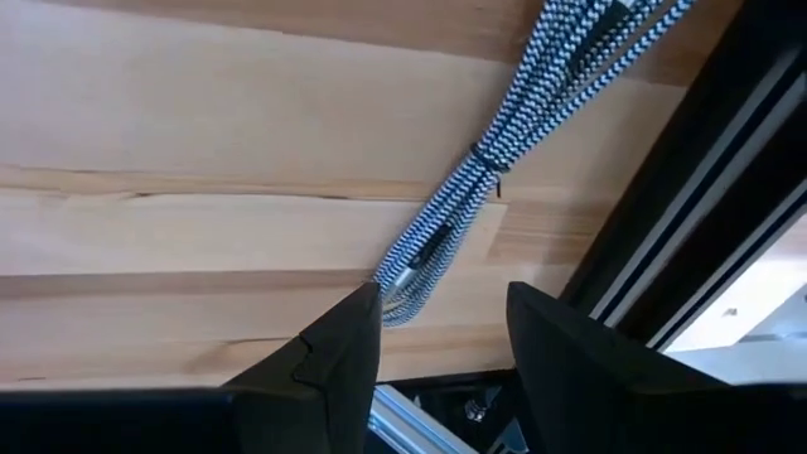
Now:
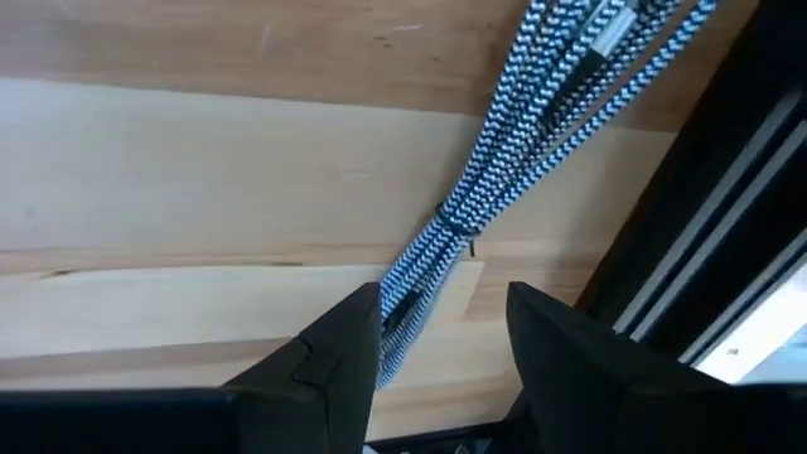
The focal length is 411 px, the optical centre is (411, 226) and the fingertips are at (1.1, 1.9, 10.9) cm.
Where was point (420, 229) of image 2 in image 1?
[454, 167]
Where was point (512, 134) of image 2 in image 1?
[543, 77]
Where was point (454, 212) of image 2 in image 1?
[488, 149]
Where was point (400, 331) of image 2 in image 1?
[427, 269]
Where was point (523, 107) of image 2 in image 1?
[554, 53]
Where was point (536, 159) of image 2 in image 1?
[562, 102]
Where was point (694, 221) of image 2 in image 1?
[694, 176]
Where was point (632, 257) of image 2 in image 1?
[640, 206]
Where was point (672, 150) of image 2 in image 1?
[683, 104]
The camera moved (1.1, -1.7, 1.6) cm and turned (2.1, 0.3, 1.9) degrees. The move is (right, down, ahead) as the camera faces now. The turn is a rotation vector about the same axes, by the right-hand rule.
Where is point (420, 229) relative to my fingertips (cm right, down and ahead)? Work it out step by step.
In image 1: (454, 167)
Lens distortion: small
With the camera's turn undone = (454, 167) rotated by (-2.1, -0.3, -1.9) degrees = (450, 181)
Shift in y = 181 - 229 = -48 px
Pixels from centre = 181 - 226 = -45 px
Depth = (focal length · move down - pixels from centre · move ahead) / shift = (411 · (-1.7) - (-45) · 1.6) / (-48) = (-698.7 - (-72)) / (-48) = -626.7 / (-48) = 13.1 cm
Right of the camera = (x - centre x) · depth / focal length = (420 - 411) · 13.1 / 411 = 0.3 cm
Down from the camera = (y - centre y) · depth / focal length = (229 - 226) · 13.1 / 411 = 0.1 cm
Offset = (right, down, depth) - fingertips = (0.3, 0.1, 13.1) - (1.1, 1.9, 10.9) = (-0.8, -1.8, 2.2) cm
If I closed now, would that point be between the fingertips? no
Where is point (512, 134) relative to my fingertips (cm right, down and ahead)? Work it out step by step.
In image 1: (543, 77)
Lens distortion: small
With the camera's turn undone = (543, 77) rotated by (-2.1, -0.3, -1.9) degrees = (534, 90)
Shift in y = 90 - 134 = -44 px
Pixels from centre = 90 - 226 = -136 px
Depth = (focal length · move down - pixels from centre · move ahead) / shift = (411 · (-1.7) - (-136) · 1.6) / (-44) = (-698.7 - (-217.6)) / (-44) = -481.1 / (-44) = 10.9 cm
Right of the camera = (x - centre x) · depth / focal length = (512 - 411) · 10.9 / 411 = 2.7 cm
Down from the camera = (y - centre y) · depth / focal length = (134 - 226) · 10.9 / 411 = -2.4 cm
Offset = (right, down, depth) - fingertips = (2.7, -2.4, 10.9) - (1.1, 1.9, 10.9) = (1.6, -4.3, 0.0) cm
If I closed now, would that point be between the fingertips? no
